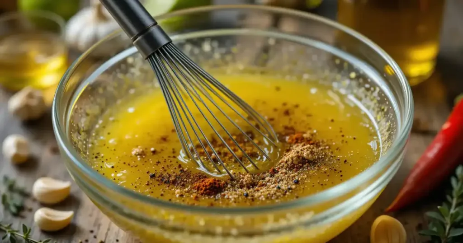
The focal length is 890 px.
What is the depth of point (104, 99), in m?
0.634
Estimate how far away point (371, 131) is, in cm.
60.0
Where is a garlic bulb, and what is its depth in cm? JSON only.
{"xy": [92, 30], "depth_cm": 76.6}
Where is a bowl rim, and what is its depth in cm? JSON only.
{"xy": [246, 210], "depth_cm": 47.6}
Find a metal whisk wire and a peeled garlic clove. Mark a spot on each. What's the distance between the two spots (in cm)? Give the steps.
Metal whisk wire: pixel (196, 88), depth ~ 59.3 cm
Peeled garlic clove: pixel (52, 219), depth ~ 57.9 cm
Difference in the image plane ~ 12.6 cm
Depth difference = 59.3 - 57.9 = 1.4 cm
Straight-line distance = sqrt(difference in the image plane**2 + depth difference**2) = sqrt(12.6**2 + 1.4**2) = 12.7 cm
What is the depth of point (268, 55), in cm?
68.3
